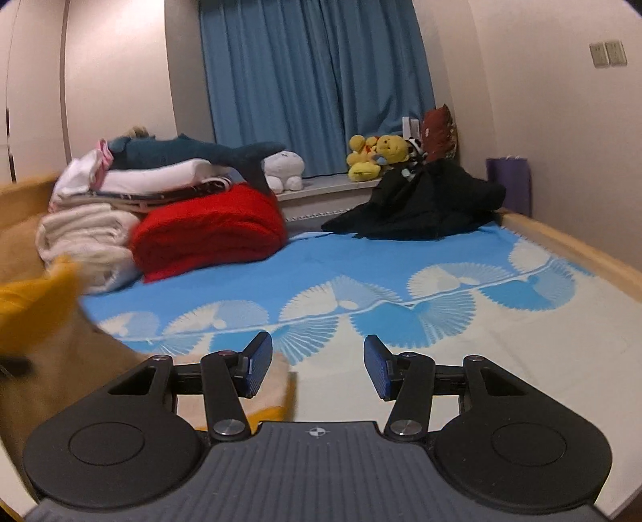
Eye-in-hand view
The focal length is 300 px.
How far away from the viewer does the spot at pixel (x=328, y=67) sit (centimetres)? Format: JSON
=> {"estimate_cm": 181.3}
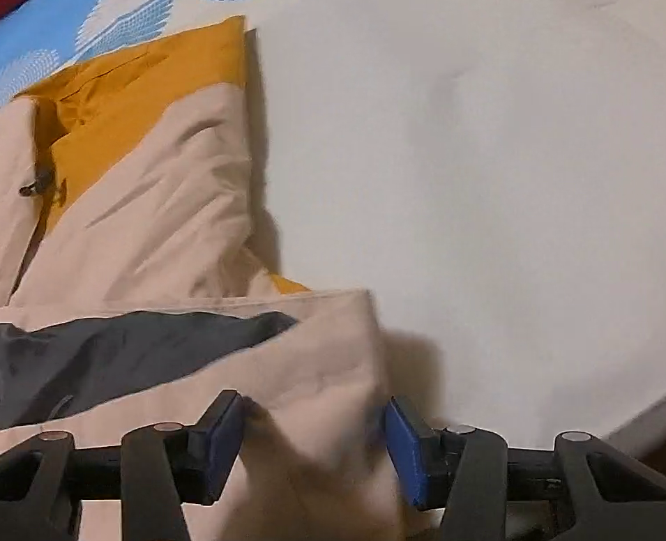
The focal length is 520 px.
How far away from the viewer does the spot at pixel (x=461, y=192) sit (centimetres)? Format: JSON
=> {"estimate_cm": 24.1}
